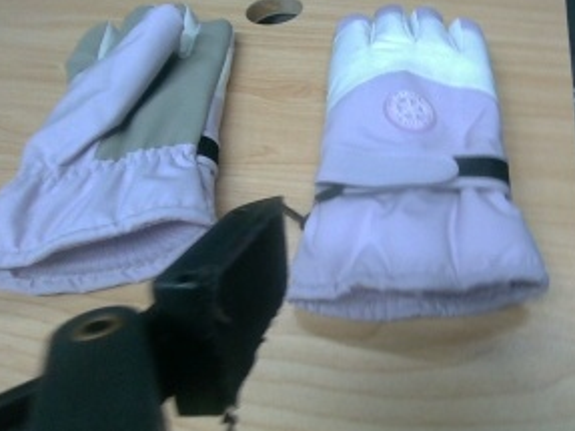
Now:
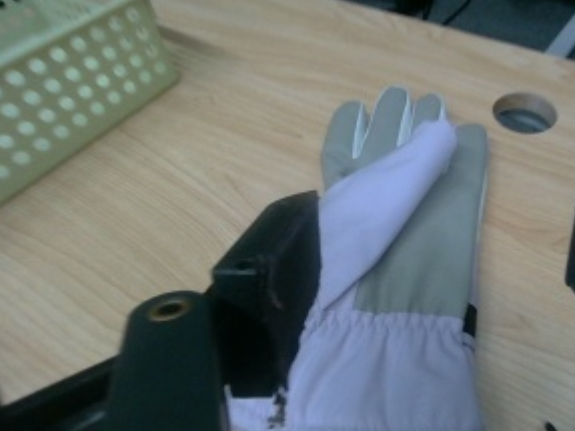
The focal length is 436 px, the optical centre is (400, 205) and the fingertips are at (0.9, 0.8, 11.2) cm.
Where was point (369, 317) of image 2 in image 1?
[109, 163]
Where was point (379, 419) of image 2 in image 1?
[108, 218]
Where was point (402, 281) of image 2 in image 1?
[140, 132]
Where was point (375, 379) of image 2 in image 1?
[109, 196]
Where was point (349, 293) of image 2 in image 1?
[89, 151]
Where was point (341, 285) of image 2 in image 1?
[77, 144]
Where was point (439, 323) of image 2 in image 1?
[172, 150]
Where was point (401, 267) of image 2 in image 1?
[140, 123]
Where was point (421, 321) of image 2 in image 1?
[155, 152]
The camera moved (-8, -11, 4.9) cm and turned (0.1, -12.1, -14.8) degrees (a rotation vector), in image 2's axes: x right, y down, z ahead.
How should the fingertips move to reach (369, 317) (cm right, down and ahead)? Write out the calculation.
Same point in image 1: (109, 163)
Lens distortion: small
Corrected for the turn = (109, 163) rotated by (-0.1, 12.1, 14.8) degrees = (244, 114)
Shift in y = 114 - 317 = -203 px
Pixels from centre = 114 - 205 = -91 px
Depth = (focal length * move down - pixels from centre * move ahead) / shift = (436 * (-11) - (-91) * 4.9) / (-203) = (-4796 - (-445.9)) / (-203) = -4350.1 / (-203) = 21.4 cm
Right of the camera = (x - centre x) * depth / focal length = (369 - 400) * 21.4 / 436 = -1.5 cm
Down from the camera = (y - centre y) * depth / focal length = (317 - 205) * 21.4 / 436 = 5.5 cm
From the fingertips = (right, down, depth) - fingertips = (-1.5, 5.5, 21.4) - (0.9, 0.8, 11.2) = (-2.4, 4.7, 10.2) cm
Is that point where the fingertips would close? no
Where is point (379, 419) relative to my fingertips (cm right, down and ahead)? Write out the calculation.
Same point in image 1: (108, 218)
Lens distortion: small
Corrected for the turn = (108, 218) rotated by (-0.1, 12.1, 14.8) degrees = (231, 161)
Shift in y = 161 - 419 = -258 px
Pixels from centre = 161 - 205 = -44 px
Depth = (focal length * move down - pixels from centre * move ahead) / shift = (436 * (-11) - (-44) * 4.9) / (-258) = (-4796 - (-215.6)) / (-258) = -4580.4 / (-258) = 17.8 cm
Right of the camera = (x - centre x) * depth / focal length = (379 - 400) * 17.8 / 436 = -0.9 cm
Down from the camera = (y - centre y) * depth / focal length = (419 - 205) * 17.8 / 436 = 8.7 cm
From the fingertips = (right, down, depth) - fingertips = (-0.9, 8.7, 17.8) - (0.9, 0.8, 11.2) = (-1.8, 7.9, 6.6) cm
Is that point where the fingertips would close? no
